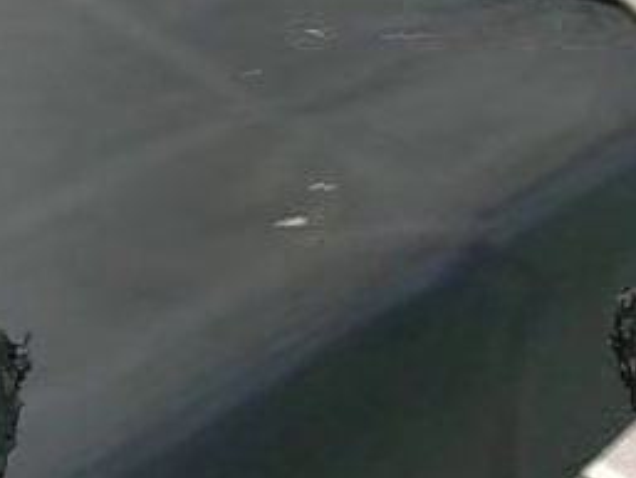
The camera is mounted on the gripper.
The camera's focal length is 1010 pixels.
### Check whether the distance from the camera to the point at (355,95) exceeds 500 mm. Answer yes or no.
no

### Check whether the distance from the camera to the point at (503,385) exceeds 620 mm. Answer yes or no.
no

### Check whether the distance from the camera to the point at (142,323) exceeds 91 mm. Answer yes or no.
yes

### Check whether the distance from the camera to the point at (11,397) exceeds 50 mm. Answer yes or no.
yes

